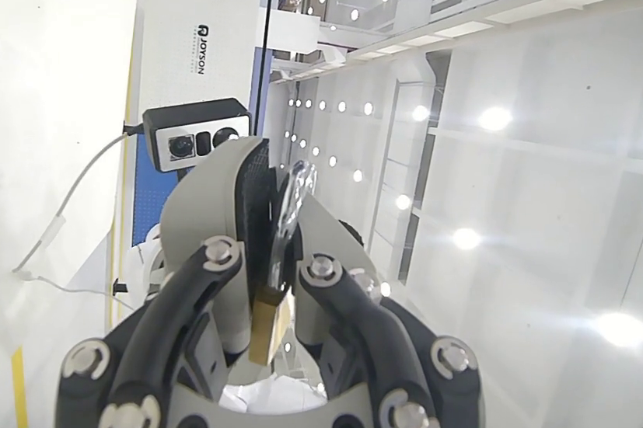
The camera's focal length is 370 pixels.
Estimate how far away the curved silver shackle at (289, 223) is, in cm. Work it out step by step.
Real size ≈ 4.3 cm
Edge pixels: (272, 289), (306, 161)
Size in the image = √((306 − 272)² + (289 − 161)²) = 132 px
Distance from the camera = focal length × real size ÷ size in the image = 370 × 4.3 ÷ 132 = 12.1 cm
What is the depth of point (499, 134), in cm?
423.4
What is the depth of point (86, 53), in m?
0.47
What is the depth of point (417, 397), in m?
0.06
